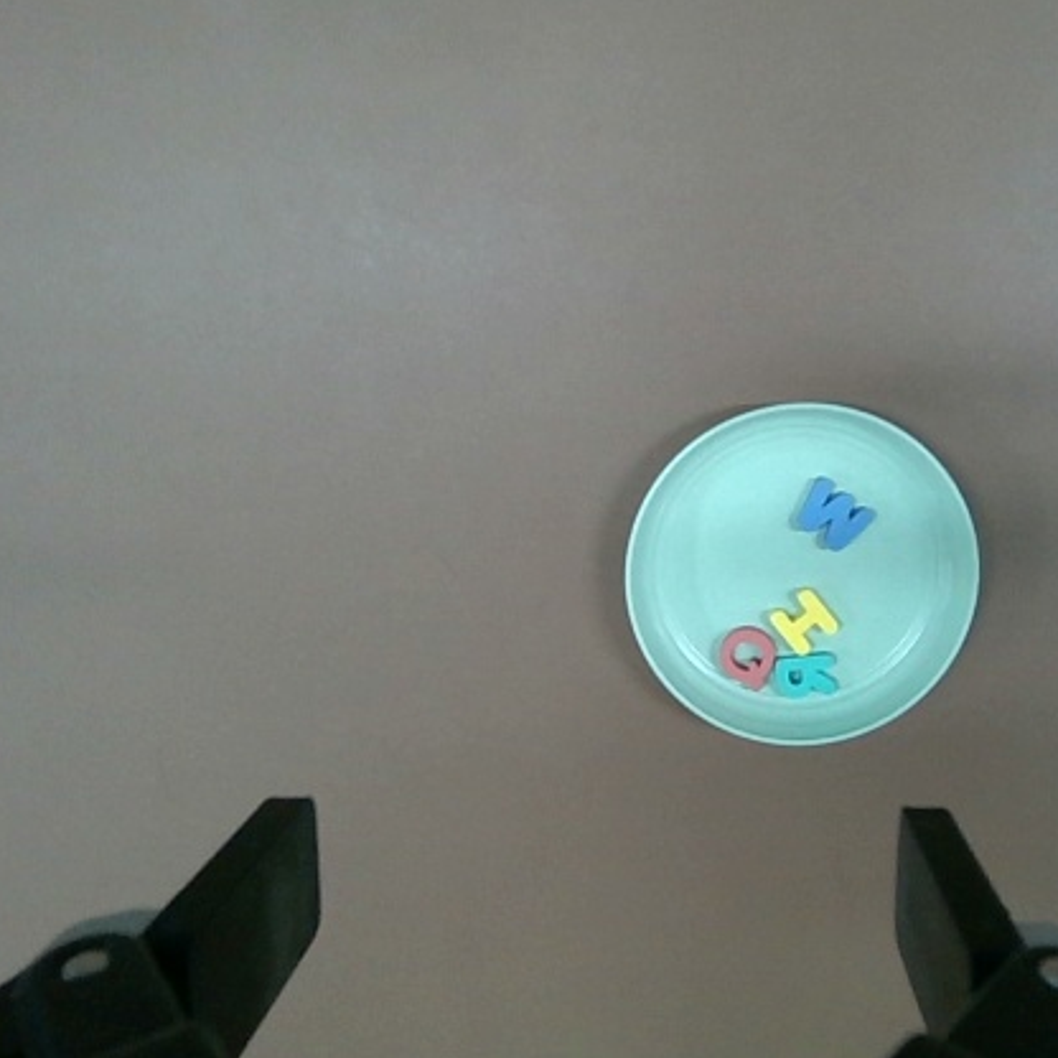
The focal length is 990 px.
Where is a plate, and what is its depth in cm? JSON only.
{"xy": [802, 563], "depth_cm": 58.1}
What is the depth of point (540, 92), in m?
0.537
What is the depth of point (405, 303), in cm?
55.5
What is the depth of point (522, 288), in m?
0.555
